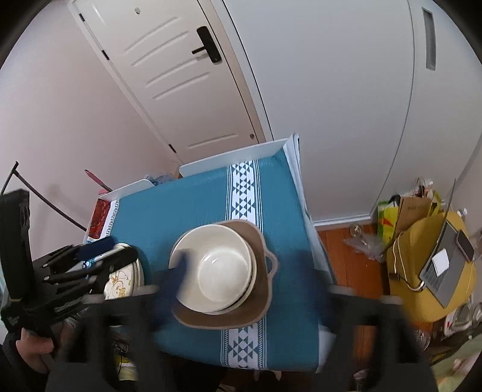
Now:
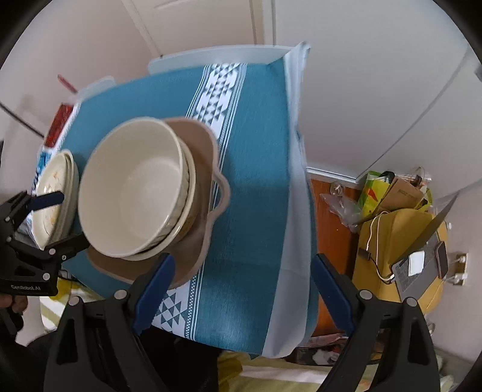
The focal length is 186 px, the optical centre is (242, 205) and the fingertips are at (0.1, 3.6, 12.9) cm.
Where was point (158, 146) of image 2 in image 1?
[220, 241]
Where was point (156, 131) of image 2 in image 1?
[219, 232]
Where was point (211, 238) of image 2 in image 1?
[272, 292]
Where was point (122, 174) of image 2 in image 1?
[196, 263]
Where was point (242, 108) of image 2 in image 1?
[265, 198]
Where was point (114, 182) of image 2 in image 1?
[191, 269]
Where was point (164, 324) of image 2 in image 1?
[241, 361]
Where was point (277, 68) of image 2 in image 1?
[280, 157]
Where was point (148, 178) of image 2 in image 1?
[216, 262]
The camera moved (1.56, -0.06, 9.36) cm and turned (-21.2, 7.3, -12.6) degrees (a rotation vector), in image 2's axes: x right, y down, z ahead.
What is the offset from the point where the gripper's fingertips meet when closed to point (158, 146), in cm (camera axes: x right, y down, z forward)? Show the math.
In image 1: (220, 241)
Lens distortion: too large to triangulate
Depth ≈ 15.0 cm
Right of the camera ≈ -7.6 cm
Down from the camera ≈ -5.4 cm
From the fingertips = (right, down, depth) - fingertips = (-7.6, -5.4, 15.0) - (0.1, 3.6, 12.9) = (-7.7, -9.0, 2.1) cm
Would closing now pinch that exact spot? no
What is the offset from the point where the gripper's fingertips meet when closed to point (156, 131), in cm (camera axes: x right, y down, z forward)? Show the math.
In image 1: (219, 232)
Lens distortion: too large to triangulate
Depth ≈ 13.2 cm
Right of the camera ≈ -7.0 cm
Down from the camera ≈ -6.1 cm
From the fingertips = (right, down, depth) - fingertips = (-7.0, -6.1, 13.2) - (0.1, 3.6, 12.9) = (-7.1, -9.7, 0.3) cm
Would closing now pinch that exact spot? no
